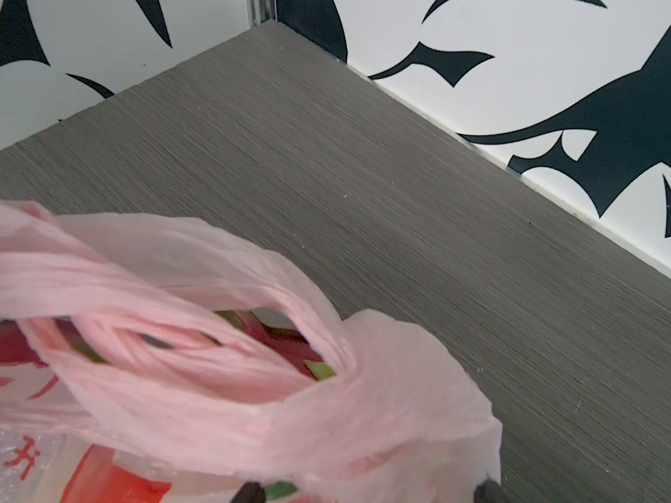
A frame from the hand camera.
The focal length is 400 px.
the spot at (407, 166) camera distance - 43.9 centimeters
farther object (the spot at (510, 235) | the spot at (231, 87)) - the spot at (231, 87)
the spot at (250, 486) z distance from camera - 8.9 centimeters
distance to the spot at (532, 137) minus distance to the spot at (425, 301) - 9.3 centimeters
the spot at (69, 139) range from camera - 43.5 centimeters
